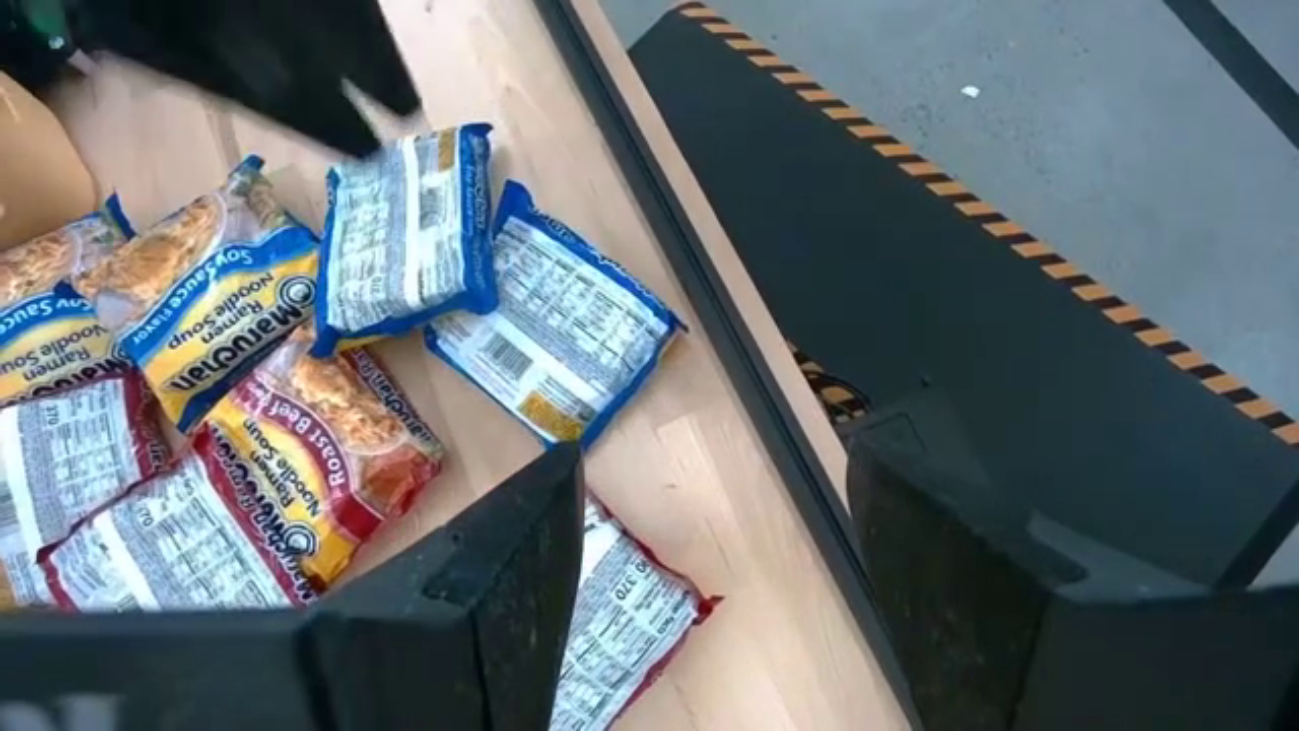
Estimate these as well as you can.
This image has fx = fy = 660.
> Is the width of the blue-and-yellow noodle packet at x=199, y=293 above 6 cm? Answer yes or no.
Yes.
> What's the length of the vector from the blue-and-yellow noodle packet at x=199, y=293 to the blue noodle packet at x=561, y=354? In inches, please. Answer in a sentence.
A straight line from the blue-and-yellow noodle packet at x=199, y=293 to the blue noodle packet at x=561, y=354 would be 8.5 in long.
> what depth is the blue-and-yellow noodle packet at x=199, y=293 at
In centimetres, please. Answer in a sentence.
The blue-and-yellow noodle packet at x=199, y=293 is at a depth of 37.9 cm.
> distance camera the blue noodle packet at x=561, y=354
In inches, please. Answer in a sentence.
The blue noodle packet at x=561, y=354 appears at a camera distance of 14.3 in.
